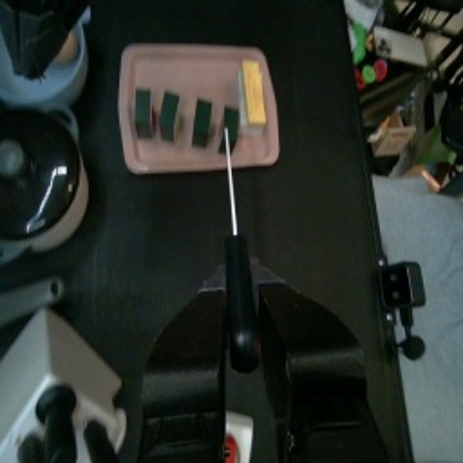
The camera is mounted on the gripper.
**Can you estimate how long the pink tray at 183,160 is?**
9.0 in.

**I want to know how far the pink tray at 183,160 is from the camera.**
Close to 15.6 in.

